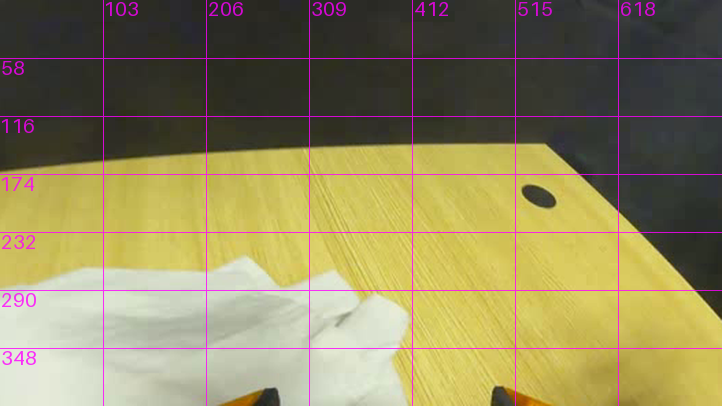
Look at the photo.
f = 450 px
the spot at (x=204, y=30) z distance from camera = 34 cm
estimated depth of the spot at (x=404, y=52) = 43 cm
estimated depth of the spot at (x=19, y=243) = 38 cm
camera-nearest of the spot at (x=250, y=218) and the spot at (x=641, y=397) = the spot at (x=641, y=397)
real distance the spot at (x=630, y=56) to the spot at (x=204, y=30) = 53 cm
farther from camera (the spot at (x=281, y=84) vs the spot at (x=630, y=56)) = the spot at (x=630, y=56)
